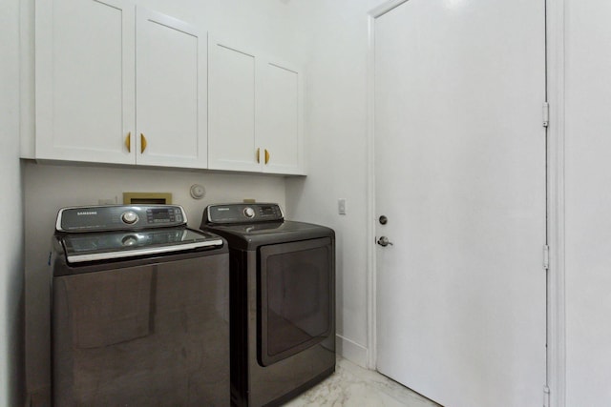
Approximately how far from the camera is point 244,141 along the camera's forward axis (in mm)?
2002

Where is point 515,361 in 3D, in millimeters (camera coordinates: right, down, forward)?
(1012, 766, 1346)

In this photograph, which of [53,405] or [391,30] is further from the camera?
[391,30]

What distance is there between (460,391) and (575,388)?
1.70 ft

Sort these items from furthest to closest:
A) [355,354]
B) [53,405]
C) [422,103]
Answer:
1. [355,354]
2. [422,103]
3. [53,405]

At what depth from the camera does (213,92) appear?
183 cm

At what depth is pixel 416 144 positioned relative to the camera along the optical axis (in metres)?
1.71

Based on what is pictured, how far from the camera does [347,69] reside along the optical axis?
206cm

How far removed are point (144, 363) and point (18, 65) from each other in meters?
1.43

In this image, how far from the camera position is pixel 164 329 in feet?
3.95

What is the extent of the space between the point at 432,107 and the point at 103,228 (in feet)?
6.31

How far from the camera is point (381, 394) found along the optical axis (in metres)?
1.72

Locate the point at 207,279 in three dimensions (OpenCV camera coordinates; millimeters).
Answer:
(-467, 365, 1330)

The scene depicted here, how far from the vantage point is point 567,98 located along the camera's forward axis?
1187 millimetres

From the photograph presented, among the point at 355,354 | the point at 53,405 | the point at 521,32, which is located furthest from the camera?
the point at 355,354

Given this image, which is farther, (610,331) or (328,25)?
(328,25)

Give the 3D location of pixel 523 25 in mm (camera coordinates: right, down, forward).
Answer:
(1015, -831, 1296)

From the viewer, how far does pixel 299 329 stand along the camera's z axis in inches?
67.4

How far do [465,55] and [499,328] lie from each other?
4.68 feet

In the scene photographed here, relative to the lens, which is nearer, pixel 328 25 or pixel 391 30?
pixel 391 30

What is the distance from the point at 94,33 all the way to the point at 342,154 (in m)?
1.60

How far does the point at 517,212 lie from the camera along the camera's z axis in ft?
4.38

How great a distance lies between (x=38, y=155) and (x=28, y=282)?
735mm
